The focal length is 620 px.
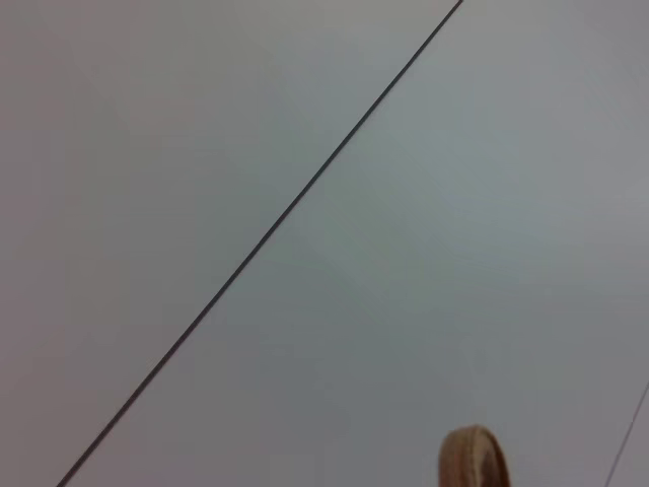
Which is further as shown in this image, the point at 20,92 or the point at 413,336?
the point at 413,336

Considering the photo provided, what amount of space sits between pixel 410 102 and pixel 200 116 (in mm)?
172

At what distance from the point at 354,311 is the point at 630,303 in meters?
0.33

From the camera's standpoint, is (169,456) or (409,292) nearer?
(169,456)

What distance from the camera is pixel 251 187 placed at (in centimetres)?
38.5

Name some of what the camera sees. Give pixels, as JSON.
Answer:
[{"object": "bag handle", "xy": [473, 457]}]

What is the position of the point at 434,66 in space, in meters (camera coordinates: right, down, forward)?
(0.091, -0.141, 0.486)

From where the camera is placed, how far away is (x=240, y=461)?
0.36 m

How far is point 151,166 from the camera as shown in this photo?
35.4cm

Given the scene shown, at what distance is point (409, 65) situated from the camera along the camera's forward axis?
472 millimetres

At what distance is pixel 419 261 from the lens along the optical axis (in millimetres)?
457

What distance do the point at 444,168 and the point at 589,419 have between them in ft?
0.88

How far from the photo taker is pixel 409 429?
0.44 metres

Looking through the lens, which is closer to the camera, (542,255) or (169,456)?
(169,456)

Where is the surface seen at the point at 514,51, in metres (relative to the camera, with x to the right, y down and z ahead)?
(0.171, -0.170, 0.541)

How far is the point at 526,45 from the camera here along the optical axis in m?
0.55

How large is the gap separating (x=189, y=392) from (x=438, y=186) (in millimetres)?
244

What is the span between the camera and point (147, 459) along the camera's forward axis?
0.33m
